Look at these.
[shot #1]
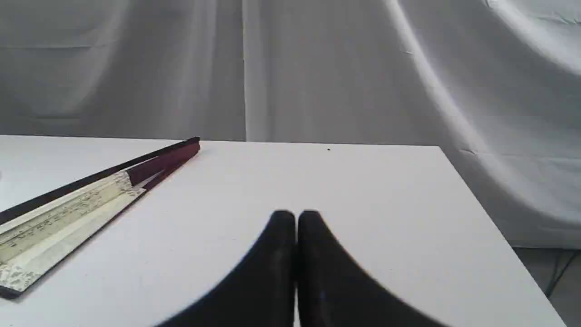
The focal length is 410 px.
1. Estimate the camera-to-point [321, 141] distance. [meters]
1.46m
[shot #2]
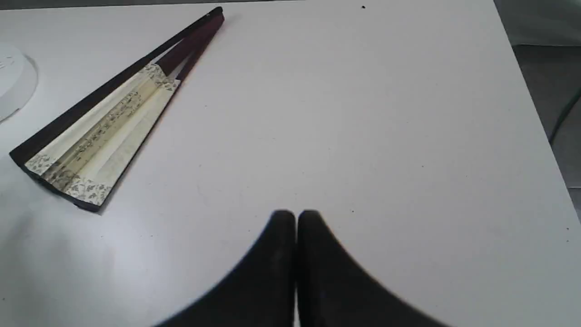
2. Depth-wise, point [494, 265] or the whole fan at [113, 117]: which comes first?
point [494, 265]
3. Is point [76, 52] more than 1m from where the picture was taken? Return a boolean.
false
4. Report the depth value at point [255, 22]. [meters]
0.61m
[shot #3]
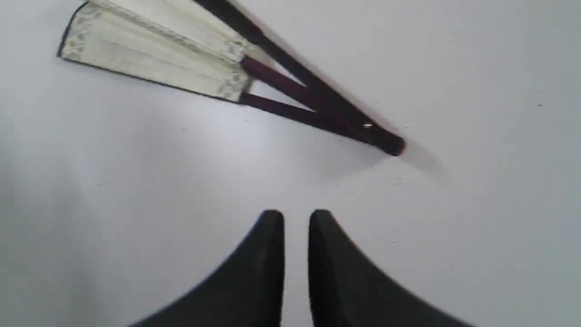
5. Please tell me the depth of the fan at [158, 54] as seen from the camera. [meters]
0.36m
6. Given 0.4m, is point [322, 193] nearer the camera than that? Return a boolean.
true
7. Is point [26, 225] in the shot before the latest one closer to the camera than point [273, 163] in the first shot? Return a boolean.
true
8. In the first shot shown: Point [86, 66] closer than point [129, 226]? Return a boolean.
false
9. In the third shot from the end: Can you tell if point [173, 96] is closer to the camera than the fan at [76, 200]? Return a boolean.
false
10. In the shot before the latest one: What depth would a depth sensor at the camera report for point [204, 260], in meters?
0.41m
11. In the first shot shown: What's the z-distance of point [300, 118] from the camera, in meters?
1.44m
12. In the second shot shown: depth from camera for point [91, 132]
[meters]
0.49m
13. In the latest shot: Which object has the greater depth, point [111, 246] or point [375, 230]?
point [111, 246]
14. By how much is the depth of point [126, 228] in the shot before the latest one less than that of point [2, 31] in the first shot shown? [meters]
0.98m
